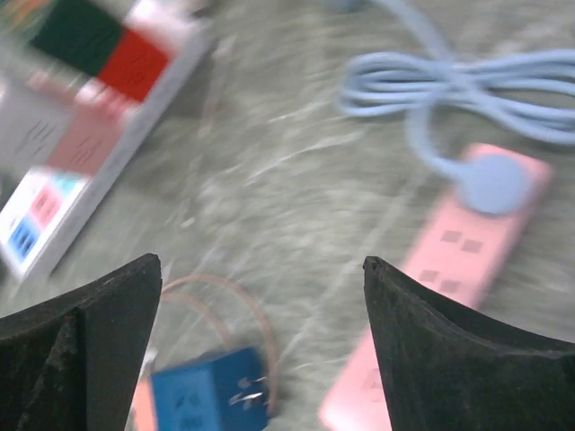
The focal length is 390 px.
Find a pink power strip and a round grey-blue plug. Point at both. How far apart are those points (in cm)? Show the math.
Pink power strip: pixel (465, 241), depth ≈ 23.1 cm
Round grey-blue plug: pixel (494, 183), depth ≈ 22.3 cm
Offset across the image ≈ 3.6 cm
Depth offset = 23.1 − 22.3 = 0.8 cm
Straight-line distance = √(offset across the image² + depth offset²) = √(3.6² + 0.8²) = 3.7 cm
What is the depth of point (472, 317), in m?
0.09
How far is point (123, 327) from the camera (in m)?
0.11
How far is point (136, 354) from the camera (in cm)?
12.3
